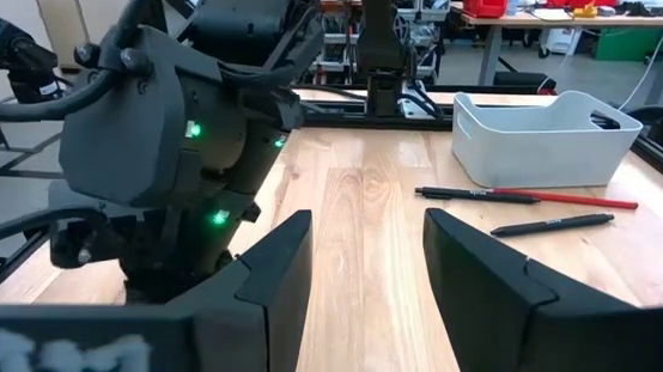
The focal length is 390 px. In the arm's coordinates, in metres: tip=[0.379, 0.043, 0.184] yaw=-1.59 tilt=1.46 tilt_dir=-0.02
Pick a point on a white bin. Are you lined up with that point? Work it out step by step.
White bin: at (523, 146)
Spot straight below the gripper: below the image
Gap right in the image ≈ 0.210 m
Gap up in the image ≈ 0.312 m
Image right, in the arm's axes = (cos(yaw), sin(yaw)) = (cos(-1.59), sin(-1.59)) = (-0.019, -1.000)
Image up, in the arm's axes = (-sin(yaw), cos(yaw)) = (1.000, -0.019)
Move = gap right * image right + gap up * image up = 0.210 * (-0.019, -1.000) + 0.312 * (1.000, -0.019) = (0.308, -0.216) m
New position = tip + move = (0.379, 0.043) + (0.308, -0.216) = (0.687, -0.173) m
Length of the move = sqrt(0.308^2 + (-0.216)^2) = 0.376 m
Lined up (within 0.02 m)? 0.376 >= 0.02, so no
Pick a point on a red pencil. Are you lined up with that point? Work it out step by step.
Red pencil: at (547, 196)
Spot straight below the gripper: below the image
Gap right in the image ≈ 0.243 m
Gap up in the image ≈ 0.296 m
Image right, in the arm's axes = (cos(yaw), sin(yaw)) = (cos(-1.59), sin(-1.59)) = (-0.019, -1.000)
Image up, in the arm's axes = (-sin(yaw), cos(yaw)) = (1.000, -0.019)
Move = gap right * image right + gap up * image up = 0.243 * (-0.019, -1.000) + 0.296 * (1.000, -0.019) = (0.291, -0.249) m
New position = tip + move = (0.379, 0.043) + (0.291, -0.249) = (0.670, -0.206) m
Length of the move = sqrt(0.291^2 + (-0.249)^2) = 0.383 m
Lined up (within 0.02 m)? 0.383 >= 0.02, so no
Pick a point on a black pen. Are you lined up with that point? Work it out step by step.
Black pen: at (589, 220)
Spot straight below the gripper: below the image
Gap right in the image ≈ 0.266 m
Gap up in the image ≈ 0.249 m
Image right, in the arm's axes = (cos(yaw), sin(yaw)) = (cos(-1.59), sin(-1.59)) = (-0.019, -1.000)
Image up, in the arm's axes = (-sin(yaw), cos(yaw)) = (1.000, -0.019)
Move = gap right * image right + gap up * image up = 0.266 * (-0.019, -1.000) + 0.249 * (1.000, -0.019) = (0.244, -0.271) m
New position = tip + move = (0.379, 0.043) + (0.244, -0.271) = (0.623, -0.228) m
Length of the move = sqrt(0.244^2 + (-0.271)^2) = 0.365 m
Lined up (within 0.02 m)? 0.365 >= 0.02, so no
